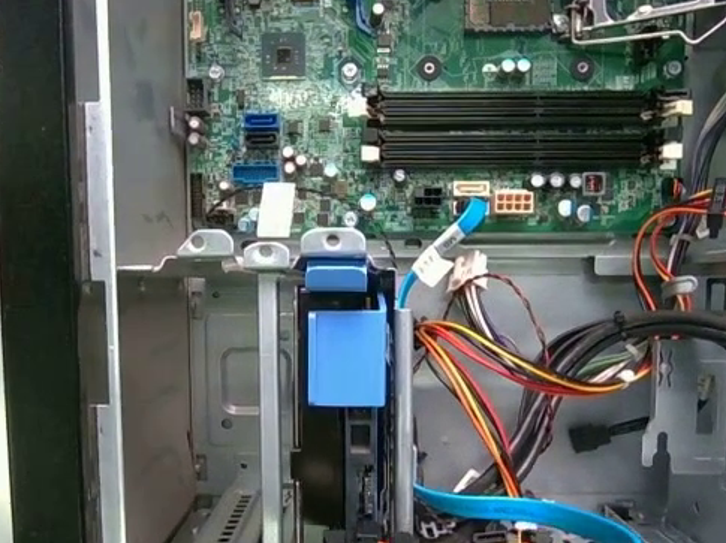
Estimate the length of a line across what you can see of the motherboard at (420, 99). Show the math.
Actual span ≈ 23.7 cm
Endpoints: (184, 99), (683, 99)
Span in pixels = 683 - 184 = 499 px
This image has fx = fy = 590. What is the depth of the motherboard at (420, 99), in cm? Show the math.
Depth = focal length × actual span / span in pixels = 590 × 23.7 / 499 = 28.0 cm
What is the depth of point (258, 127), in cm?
28.7
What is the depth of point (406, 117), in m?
0.285
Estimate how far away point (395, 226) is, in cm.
29.8
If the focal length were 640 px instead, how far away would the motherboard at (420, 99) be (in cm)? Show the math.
Depth = focal length × actual span / span in pixels = 640 × 23.7 / 499 = 30.4 cm
